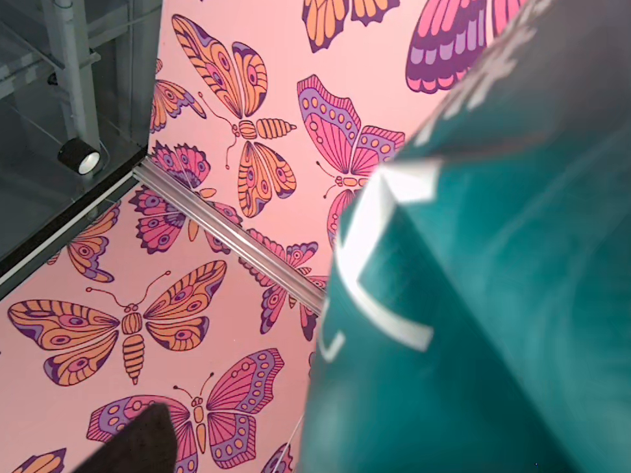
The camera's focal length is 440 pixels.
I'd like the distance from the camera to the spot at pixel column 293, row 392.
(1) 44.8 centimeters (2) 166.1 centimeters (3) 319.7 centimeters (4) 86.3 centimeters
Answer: 4
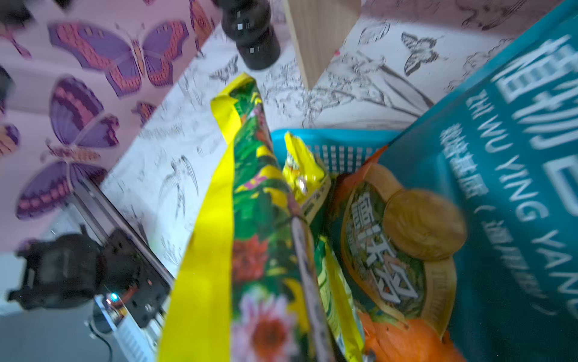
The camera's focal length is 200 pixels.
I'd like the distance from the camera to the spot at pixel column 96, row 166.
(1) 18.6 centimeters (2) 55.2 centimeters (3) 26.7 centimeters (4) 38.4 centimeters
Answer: 2
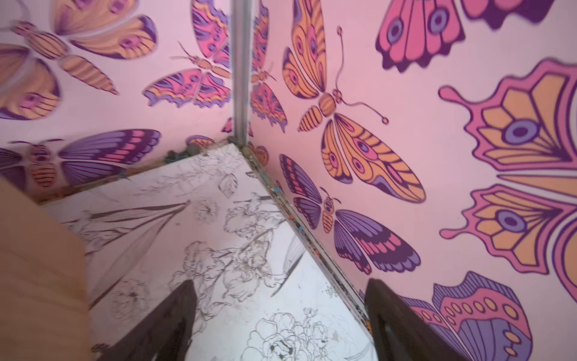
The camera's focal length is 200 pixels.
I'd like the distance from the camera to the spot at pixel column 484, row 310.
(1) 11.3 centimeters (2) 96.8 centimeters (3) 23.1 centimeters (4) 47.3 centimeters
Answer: 3
